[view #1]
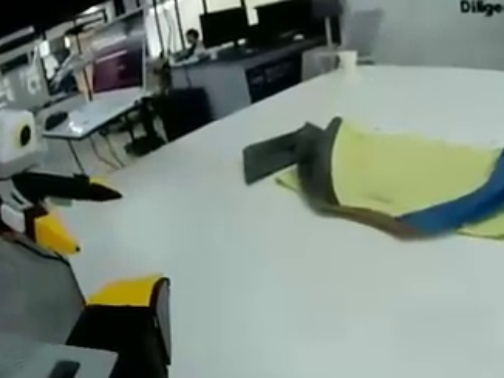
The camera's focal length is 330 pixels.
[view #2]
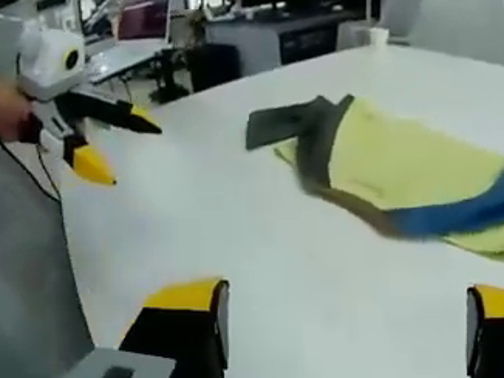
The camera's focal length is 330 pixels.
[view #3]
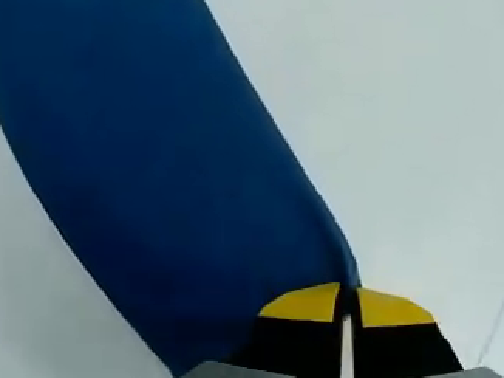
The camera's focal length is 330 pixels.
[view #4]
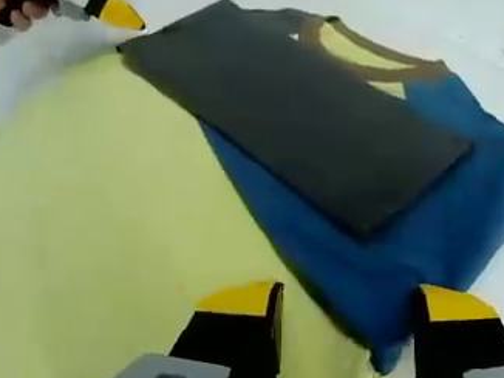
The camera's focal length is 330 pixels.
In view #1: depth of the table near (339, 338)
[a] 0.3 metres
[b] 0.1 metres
a

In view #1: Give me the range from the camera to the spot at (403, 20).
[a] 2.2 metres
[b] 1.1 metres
a

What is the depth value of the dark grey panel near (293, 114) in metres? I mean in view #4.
0.2 metres

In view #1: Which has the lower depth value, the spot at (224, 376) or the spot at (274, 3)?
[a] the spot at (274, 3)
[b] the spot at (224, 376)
b

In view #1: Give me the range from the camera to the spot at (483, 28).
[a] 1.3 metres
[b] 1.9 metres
b

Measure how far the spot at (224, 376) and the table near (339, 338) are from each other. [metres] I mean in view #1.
0.1 metres

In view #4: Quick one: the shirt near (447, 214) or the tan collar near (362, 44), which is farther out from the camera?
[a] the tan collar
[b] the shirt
a

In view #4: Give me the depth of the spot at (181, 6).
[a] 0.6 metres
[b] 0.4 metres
b

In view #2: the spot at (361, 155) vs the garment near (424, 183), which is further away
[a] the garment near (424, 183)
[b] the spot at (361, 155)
b

